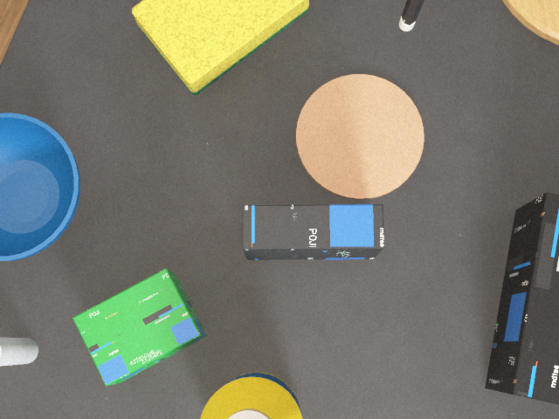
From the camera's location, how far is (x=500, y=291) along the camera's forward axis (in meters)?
0.580

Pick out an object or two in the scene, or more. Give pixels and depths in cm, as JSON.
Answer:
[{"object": "box", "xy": [312, 231], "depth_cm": 51.7}]

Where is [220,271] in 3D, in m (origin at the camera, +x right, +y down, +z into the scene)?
(-0.041, 0.044, 0.584)

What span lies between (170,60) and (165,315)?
178mm

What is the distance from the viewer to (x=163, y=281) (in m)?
0.532

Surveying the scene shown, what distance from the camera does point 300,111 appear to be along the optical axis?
602mm

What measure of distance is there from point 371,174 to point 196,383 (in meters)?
0.190

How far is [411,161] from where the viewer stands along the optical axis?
1.939ft

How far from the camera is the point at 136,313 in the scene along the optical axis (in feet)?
1.736

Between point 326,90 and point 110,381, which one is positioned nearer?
point 110,381

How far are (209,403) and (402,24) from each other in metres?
0.278

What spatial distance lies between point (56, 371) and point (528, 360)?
314 mm

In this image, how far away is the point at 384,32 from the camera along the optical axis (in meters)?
0.611

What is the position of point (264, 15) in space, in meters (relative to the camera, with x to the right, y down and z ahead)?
(-0.011, -0.136, 0.581)

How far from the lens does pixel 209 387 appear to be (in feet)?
1.874

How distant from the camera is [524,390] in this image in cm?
49.9

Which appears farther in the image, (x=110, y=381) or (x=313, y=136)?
(x=313, y=136)
